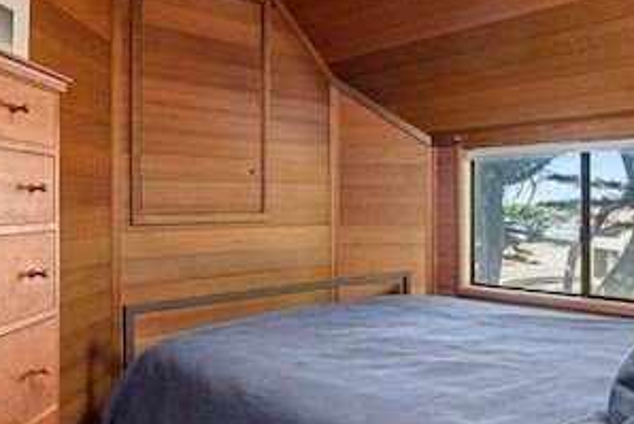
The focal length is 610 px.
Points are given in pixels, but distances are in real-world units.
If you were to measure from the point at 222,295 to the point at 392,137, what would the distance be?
1672mm

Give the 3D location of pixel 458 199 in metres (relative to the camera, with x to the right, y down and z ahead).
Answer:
(0.97, -0.09, 4.14)

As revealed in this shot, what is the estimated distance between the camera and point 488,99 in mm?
3589

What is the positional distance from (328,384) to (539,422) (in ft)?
2.11

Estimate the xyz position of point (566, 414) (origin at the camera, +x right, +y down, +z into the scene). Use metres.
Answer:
(0.63, 0.50, 1.51)

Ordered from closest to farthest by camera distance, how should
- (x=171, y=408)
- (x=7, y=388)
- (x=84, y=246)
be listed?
1. (x=7, y=388)
2. (x=171, y=408)
3. (x=84, y=246)

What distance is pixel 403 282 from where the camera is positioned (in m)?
4.01

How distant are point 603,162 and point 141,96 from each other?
263cm

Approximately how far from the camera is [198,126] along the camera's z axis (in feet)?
11.3

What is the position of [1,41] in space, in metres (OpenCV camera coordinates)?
(-1.09, -0.59, 2.18)

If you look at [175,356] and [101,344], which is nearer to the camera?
[175,356]

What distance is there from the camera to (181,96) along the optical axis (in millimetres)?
3362

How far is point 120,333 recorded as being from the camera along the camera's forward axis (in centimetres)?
311

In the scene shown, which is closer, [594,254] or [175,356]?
[175,356]

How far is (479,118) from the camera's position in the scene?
3788mm

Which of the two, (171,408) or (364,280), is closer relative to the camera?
(171,408)

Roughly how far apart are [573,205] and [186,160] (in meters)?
2.32

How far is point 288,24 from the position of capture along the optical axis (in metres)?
3.84

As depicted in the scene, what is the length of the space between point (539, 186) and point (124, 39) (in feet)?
8.56

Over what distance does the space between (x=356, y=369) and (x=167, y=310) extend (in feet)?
4.29

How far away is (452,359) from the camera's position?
6.98ft

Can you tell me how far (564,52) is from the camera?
2960 millimetres

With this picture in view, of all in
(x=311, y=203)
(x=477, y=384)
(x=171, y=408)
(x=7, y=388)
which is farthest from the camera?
(x=311, y=203)
